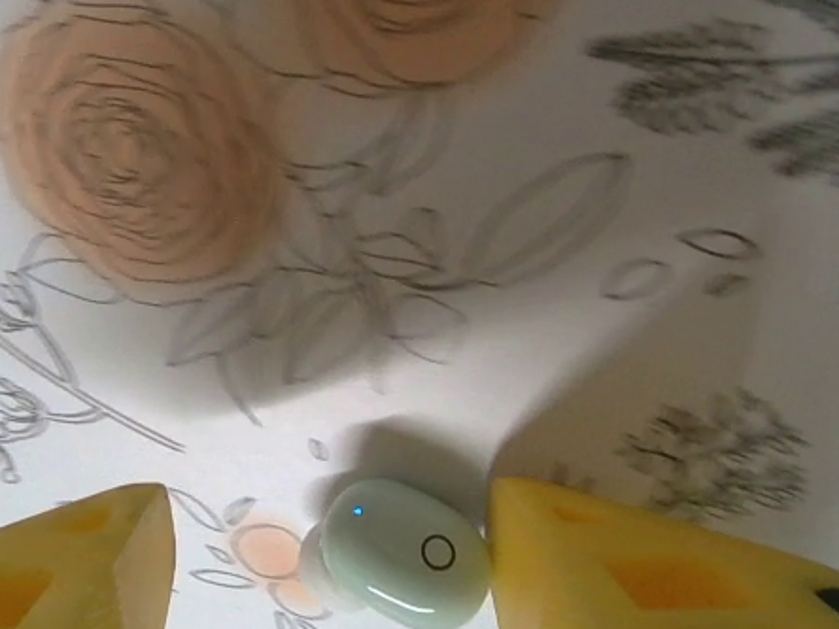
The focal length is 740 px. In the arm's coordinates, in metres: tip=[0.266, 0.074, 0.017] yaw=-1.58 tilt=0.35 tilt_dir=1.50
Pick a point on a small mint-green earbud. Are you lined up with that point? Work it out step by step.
Small mint-green earbud: pixel (393, 550)
Where the gripper would land: (338, 497)
Gap right in the picture: about 0.008 m
Gap up in the picture: about -0.004 m
Picture right, in the arm's axes = (cos(yaw), sin(yaw)) = (cos(-1.58), sin(-1.58)) = (-0.009, -1.000)
Picture up, in the arm's axes = (-sin(yaw), cos(yaw)) = (1.000, -0.009)
Move = gap right * picture right + gap up * picture up = 0.008 * (-0.009, -1.000) + (-0.004) * (1.000, -0.009) = (-0.004, -0.008) m
Goal = tip + move = (0.266, 0.074) + (-0.004, -0.008) = (0.262, 0.066) m
Length of the move = sqrt((-0.004)^2 + (-0.008)^2) = 0.009 m
Lined up (within 0.02 m)? 0.009 < 0.02, so yes
